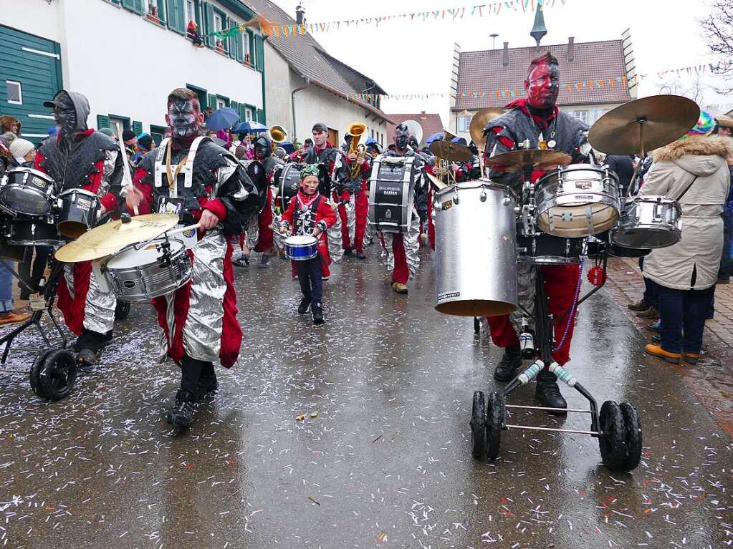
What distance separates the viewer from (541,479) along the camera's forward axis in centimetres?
286

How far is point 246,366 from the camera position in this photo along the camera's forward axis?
455cm

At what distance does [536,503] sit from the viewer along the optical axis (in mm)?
2664

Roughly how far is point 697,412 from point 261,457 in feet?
9.18

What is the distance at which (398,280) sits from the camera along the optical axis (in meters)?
7.29

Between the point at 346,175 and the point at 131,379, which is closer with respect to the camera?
the point at 131,379

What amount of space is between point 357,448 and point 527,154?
185 centimetres

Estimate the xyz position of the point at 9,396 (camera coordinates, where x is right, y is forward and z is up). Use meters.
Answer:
(-2.50, 3.94, -0.86)

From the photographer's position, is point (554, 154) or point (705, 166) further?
point (705, 166)

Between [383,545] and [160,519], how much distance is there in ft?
3.36

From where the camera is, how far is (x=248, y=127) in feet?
44.0

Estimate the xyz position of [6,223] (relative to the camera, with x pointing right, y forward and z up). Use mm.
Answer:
(-2442, 3801, 345)

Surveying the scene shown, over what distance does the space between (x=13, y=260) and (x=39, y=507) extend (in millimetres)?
2077

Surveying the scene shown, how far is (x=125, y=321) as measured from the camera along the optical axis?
5.85 meters

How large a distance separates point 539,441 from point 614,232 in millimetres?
1268

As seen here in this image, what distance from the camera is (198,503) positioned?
267cm

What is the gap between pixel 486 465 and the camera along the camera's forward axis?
3.00m

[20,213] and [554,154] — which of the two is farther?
[20,213]

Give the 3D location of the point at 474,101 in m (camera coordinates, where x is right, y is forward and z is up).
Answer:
(8.03, 41.62, 12.82)

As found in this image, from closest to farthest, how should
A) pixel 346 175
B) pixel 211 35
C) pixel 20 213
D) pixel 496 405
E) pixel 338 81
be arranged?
1. pixel 496 405
2. pixel 20 213
3. pixel 346 175
4. pixel 211 35
5. pixel 338 81

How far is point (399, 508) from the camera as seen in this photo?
262cm

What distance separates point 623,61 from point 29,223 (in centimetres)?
4629

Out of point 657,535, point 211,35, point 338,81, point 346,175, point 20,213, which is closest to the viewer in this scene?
point 657,535
